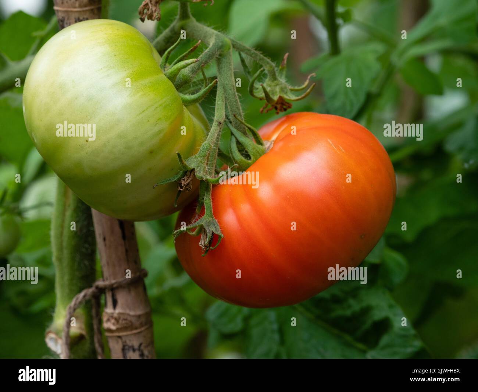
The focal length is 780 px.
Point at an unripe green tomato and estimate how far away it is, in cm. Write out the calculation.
Position in the image: (117, 117)
Edges: (61, 31), (165, 215)
Apparent size = √((165 − 61)² + (215 − 31)²) = 211 px
True size ≈ 7.8 cm
Distance = focal length × true size ÷ apparent size = 780 × 7.8 ÷ 211 = 28.8 cm
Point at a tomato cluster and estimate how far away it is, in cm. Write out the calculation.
Position in the image: (155, 126)
Edges: (26, 80), (370, 249)
Apparent size = √((370 − 26)² + (249 − 80)²) = 383 px
True size ≈ 14.4 cm
Distance = focal length × true size ÷ apparent size = 780 × 14.4 ÷ 383 = 29.3 cm
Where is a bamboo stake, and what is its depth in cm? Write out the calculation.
Position in the image: (127, 297)
Edges: (111, 217), (134, 356)
Apparent size = √((134 − 111)² + (356 − 217)²) = 141 px
True size ≈ 6.2 cm
Distance = focal length × true size ÷ apparent size = 780 × 6.2 ÷ 141 = 34.3 cm
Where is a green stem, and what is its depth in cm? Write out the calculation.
Position in the image: (73, 269)
Edges: (59, 179), (76, 357)
Apparent size = √((76 − 59)² + (357 − 179)²) = 179 px
True size ≈ 8.1 cm
Distance = focal length × true size ÷ apparent size = 780 × 8.1 ÷ 179 = 35.3 cm
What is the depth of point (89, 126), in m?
0.279
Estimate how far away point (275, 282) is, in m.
0.297
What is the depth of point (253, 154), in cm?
31.4
